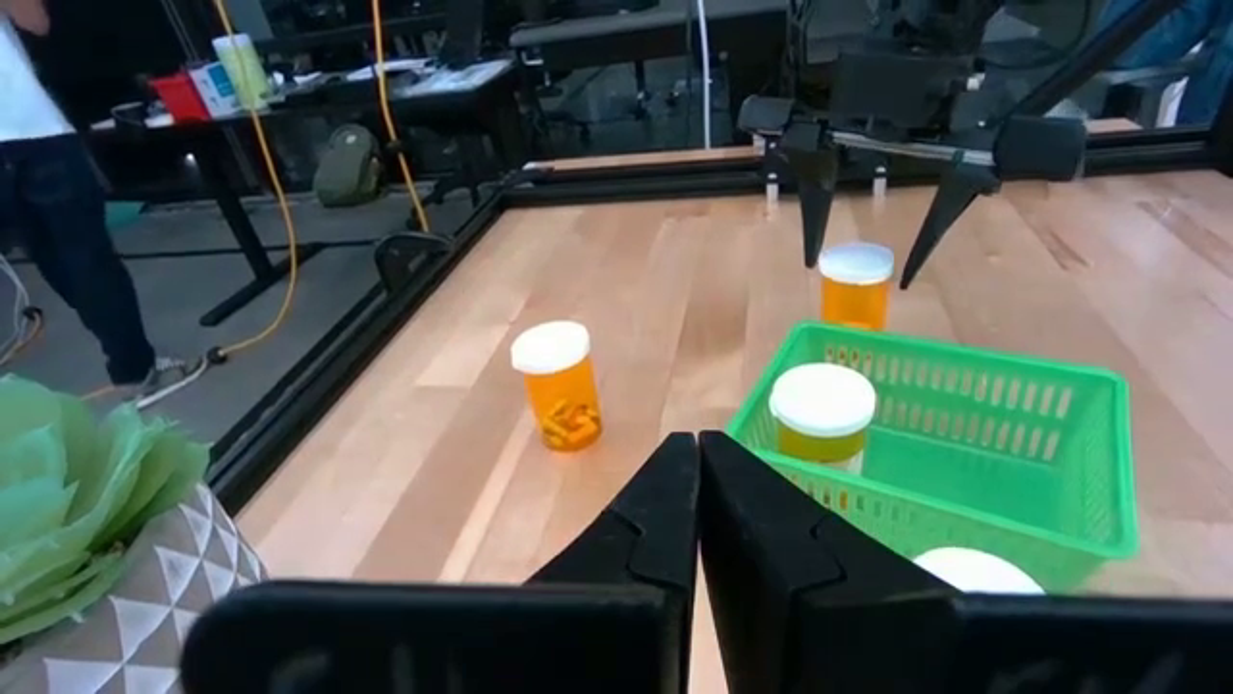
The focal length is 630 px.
**Estimate the real-world distance between the white cap near (x=823, y=398) and the small bright green plastic basket near (x=995, y=475).
[A] 0.063 m [B] 0.113 m**
[B]

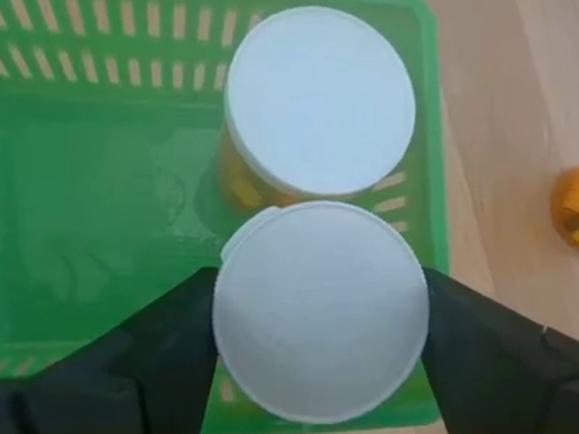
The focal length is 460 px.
**Estimate the real-world distance between the white cap near (x=319, y=97) and the basket near (x=19, y=205).
[A] 0.025 m [B] 0.051 m [C] 0.012 m [D] 0.105 m**
[D]

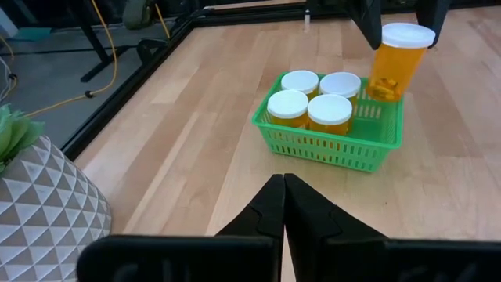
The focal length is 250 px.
**Estimate the real-world distance between the pill bottle near (x=408, y=37) and the small bright green plastic basket near (x=357, y=151).
[A] 0.058 m [B] 0.220 m [C] 0.428 m [D] 0.113 m**
[D]

